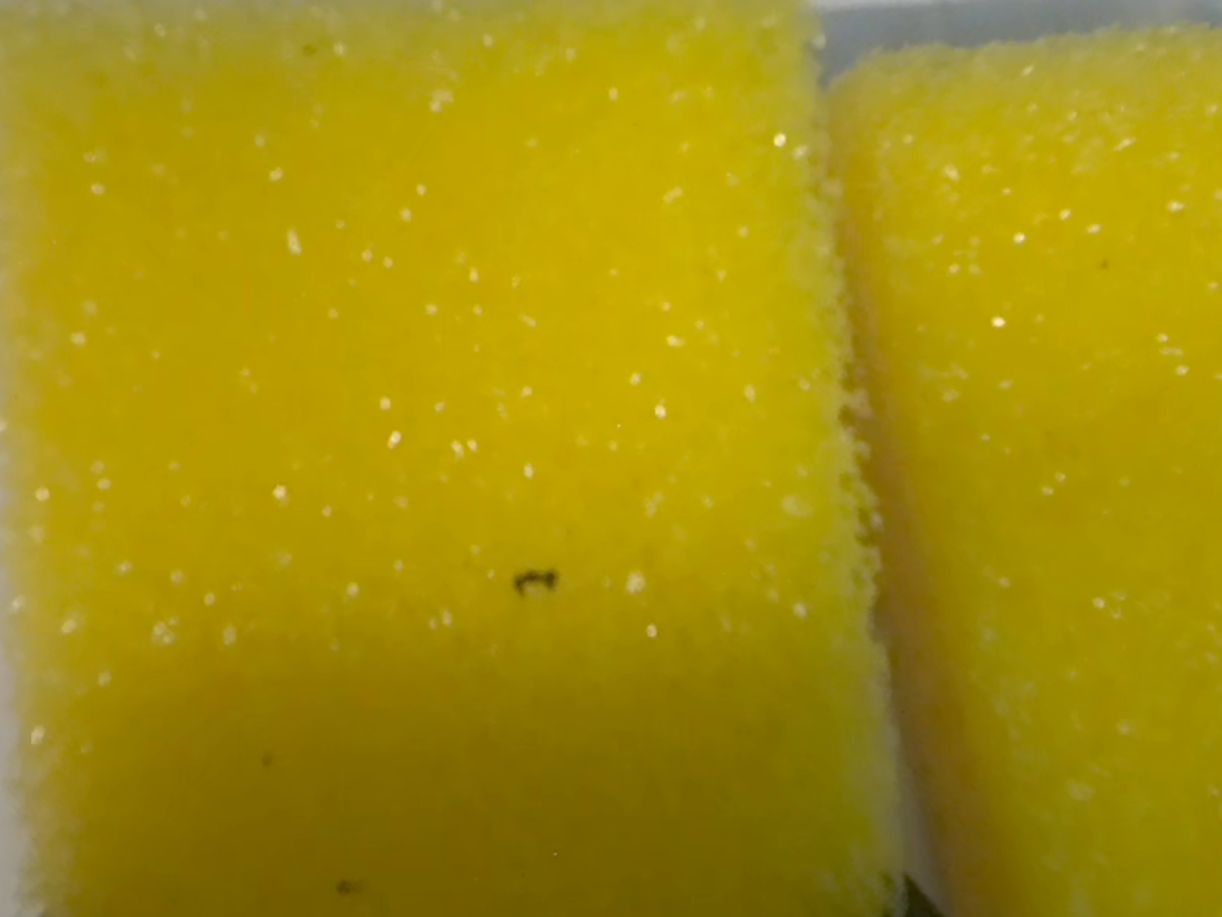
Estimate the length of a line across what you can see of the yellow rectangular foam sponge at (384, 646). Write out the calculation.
Actual span ≈ 6.5 cm
Edges: (14, 668), (868, 619)
Apparent span = √((868 − 14)² + (668 − 619)²) = 855 px
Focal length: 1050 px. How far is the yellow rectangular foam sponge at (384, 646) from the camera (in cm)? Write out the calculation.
Depth = focal length × actual span / apparent span = 1050 × 6.5 / 855 = 8.0 cm
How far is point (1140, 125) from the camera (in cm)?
11.7
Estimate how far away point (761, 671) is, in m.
0.079
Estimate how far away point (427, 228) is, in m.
0.081
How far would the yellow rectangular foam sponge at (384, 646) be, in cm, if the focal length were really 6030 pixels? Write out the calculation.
Depth = focal length × actual span / apparent span = 6030 × 6.5 / 855 = 45.8 cm
